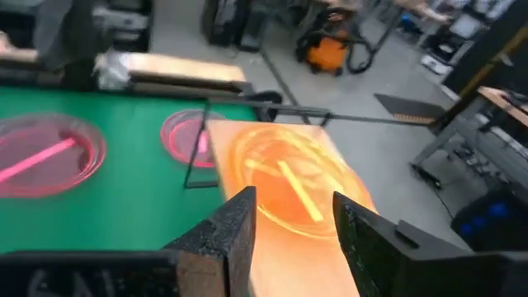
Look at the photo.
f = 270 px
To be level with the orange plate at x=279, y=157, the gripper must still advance 205 millimetres.
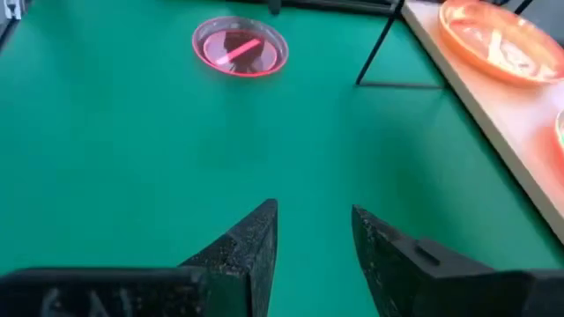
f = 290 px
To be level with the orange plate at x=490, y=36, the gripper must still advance 264 millimetres.
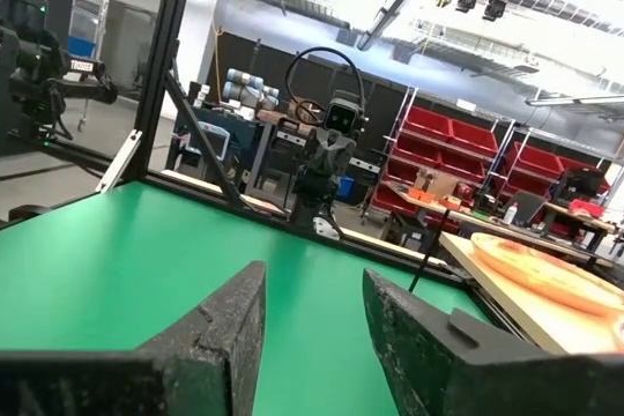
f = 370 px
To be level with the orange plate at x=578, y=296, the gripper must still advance 189 millimetres.
